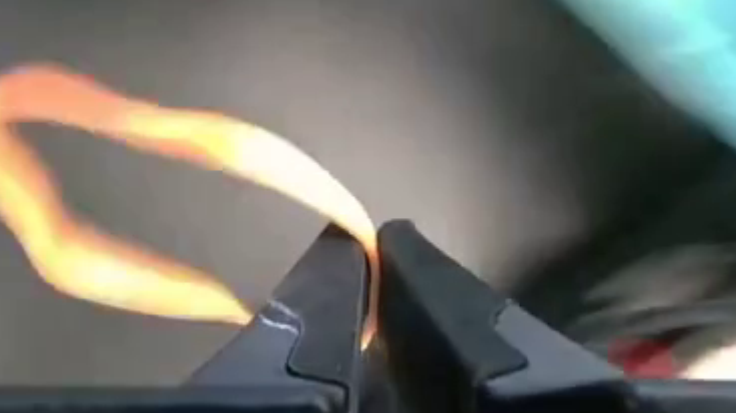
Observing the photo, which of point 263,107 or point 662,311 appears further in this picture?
point 662,311

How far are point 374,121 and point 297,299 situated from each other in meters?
0.14

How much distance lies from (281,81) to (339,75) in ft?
0.06

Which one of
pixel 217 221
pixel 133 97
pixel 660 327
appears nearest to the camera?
pixel 133 97

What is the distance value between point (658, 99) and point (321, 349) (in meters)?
0.21

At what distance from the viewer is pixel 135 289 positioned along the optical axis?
217mm

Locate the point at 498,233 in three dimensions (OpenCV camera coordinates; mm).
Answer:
(48, 10, 250)

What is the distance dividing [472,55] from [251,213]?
90 millimetres

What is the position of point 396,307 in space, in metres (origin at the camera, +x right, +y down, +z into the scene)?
(0.003, 0.013, 0.088)

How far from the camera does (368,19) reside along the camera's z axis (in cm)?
19.6

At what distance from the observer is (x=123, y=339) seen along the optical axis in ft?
0.74

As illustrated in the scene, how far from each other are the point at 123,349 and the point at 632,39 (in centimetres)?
20.7

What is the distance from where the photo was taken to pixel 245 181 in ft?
0.69

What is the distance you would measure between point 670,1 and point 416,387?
7.31 inches

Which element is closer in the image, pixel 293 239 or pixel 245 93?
pixel 245 93

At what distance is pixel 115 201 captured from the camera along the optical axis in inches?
7.85

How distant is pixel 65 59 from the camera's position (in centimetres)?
17.4

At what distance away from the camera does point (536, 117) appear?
230mm

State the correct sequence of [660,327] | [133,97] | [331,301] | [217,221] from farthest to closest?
[660,327] > [217,221] > [133,97] > [331,301]

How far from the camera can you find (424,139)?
22.2cm

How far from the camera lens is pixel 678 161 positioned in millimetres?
256

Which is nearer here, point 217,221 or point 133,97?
point 133,97

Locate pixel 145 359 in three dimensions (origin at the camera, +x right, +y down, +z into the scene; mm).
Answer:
(-80, 55, 232)
